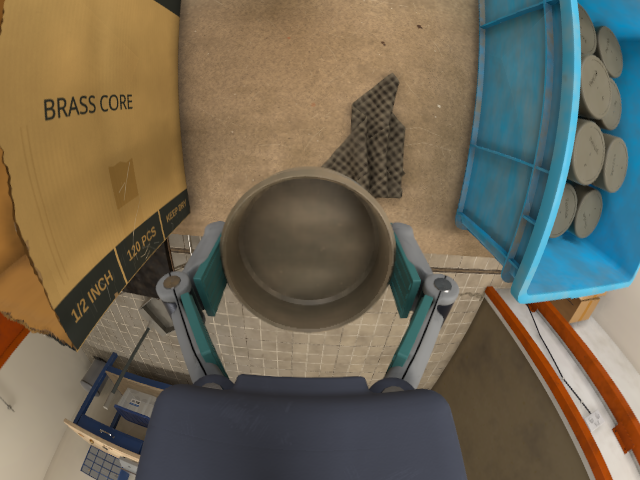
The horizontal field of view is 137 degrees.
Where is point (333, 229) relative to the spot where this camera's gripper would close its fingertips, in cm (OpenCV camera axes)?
(1.3, -0.9, 0.4)

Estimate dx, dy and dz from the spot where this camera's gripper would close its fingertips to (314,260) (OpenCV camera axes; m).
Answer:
(0.003, 0.007, 0.010)

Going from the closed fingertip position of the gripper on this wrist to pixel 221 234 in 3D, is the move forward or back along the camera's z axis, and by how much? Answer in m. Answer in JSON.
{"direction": "back", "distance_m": 0.021}

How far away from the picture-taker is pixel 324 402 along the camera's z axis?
50mm

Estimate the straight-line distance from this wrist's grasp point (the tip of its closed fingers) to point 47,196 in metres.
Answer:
0.23

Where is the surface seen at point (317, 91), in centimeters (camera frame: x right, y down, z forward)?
(-0.4, -23.8, 38.5)

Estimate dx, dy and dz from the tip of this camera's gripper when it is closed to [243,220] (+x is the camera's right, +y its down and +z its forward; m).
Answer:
(-0.034, -0.014, 0.000)

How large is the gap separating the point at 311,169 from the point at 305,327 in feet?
0.26

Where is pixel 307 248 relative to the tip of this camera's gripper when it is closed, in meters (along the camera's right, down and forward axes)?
(-0.001, 0.001, 0.008)

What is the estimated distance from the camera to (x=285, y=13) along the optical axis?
32.1 cm

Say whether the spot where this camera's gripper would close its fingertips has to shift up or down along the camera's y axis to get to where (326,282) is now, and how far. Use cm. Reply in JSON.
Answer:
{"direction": "down", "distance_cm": 2.0}

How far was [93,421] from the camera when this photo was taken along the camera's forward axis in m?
1.20

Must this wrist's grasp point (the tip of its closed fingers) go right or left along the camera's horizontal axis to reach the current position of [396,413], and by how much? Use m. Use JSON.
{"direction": "right", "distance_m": 0.022}

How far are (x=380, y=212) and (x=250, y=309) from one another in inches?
3.04

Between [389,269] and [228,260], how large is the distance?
0.248 feet

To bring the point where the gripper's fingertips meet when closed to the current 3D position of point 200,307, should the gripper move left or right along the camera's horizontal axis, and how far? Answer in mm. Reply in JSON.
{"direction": "left", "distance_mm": 46}

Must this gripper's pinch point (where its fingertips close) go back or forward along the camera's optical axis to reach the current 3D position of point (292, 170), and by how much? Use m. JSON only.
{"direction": "back", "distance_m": 0.028}

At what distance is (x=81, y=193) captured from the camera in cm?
18.6

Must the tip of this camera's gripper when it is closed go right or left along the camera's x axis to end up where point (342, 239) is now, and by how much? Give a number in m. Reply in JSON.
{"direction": "right", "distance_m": 0.018}

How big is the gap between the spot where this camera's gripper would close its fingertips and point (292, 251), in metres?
0.01
